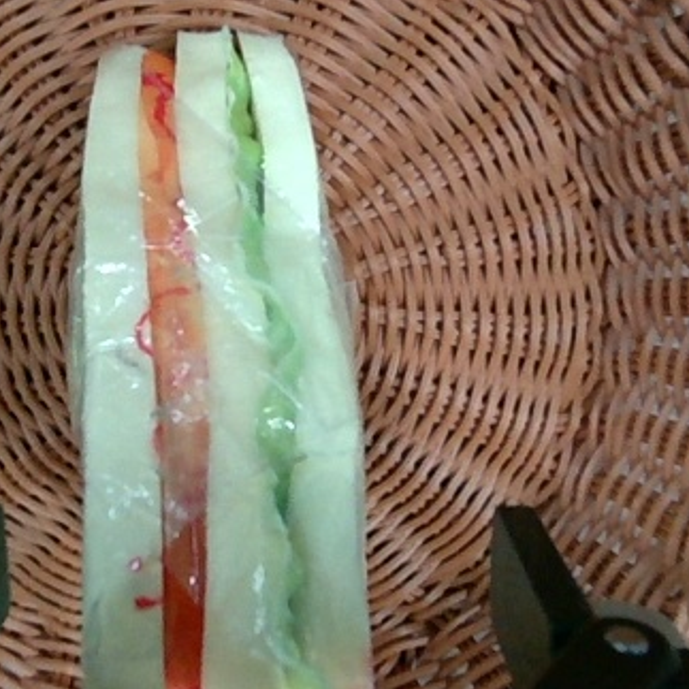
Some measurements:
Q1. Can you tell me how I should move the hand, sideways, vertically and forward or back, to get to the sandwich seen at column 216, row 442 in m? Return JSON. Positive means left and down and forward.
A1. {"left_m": 0.005, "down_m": -0.025, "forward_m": -0.020}

